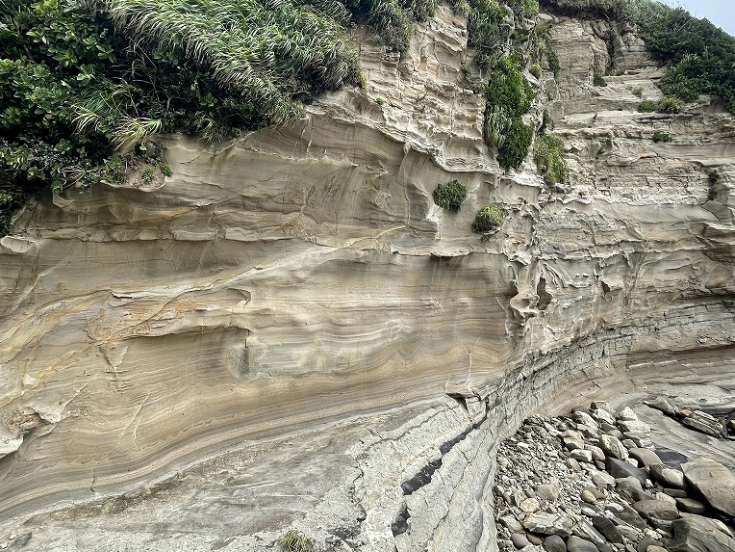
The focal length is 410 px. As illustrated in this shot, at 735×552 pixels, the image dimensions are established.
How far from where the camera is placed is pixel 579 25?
18029 millimetres

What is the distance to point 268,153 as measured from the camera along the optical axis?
21.1 ft

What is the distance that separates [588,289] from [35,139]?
14844 mm

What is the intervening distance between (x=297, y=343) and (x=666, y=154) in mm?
16749

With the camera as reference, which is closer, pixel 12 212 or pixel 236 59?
pixel 12 212

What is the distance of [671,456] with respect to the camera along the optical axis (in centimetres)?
1148

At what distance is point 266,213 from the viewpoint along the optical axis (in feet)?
22.1

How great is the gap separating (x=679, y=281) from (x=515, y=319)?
10399 mm

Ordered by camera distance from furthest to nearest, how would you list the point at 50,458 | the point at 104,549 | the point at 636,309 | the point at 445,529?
the point at 636,309
the point at 445,529
the point at 50,458
the point at 104,549

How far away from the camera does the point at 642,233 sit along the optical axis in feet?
49.9

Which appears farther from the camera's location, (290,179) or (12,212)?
(290,179)

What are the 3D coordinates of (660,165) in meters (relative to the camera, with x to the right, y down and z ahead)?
(11.42, -4.32, 15.91)

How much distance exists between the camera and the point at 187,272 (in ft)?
20.2

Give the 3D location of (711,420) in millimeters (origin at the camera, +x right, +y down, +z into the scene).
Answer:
(11338, 4755, 13493)

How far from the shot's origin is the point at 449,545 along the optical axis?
19.6 feet

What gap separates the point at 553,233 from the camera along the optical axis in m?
13.2

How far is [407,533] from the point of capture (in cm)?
526

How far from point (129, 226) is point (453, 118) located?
7135 millimetres

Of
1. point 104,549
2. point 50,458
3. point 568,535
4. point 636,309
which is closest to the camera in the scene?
point 104,549

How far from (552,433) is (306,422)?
830 centimetres

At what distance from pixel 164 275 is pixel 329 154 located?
3364 mm

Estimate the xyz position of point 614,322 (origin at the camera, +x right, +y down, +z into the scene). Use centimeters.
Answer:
(934, 174, 1547)

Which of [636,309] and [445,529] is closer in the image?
[445,529]
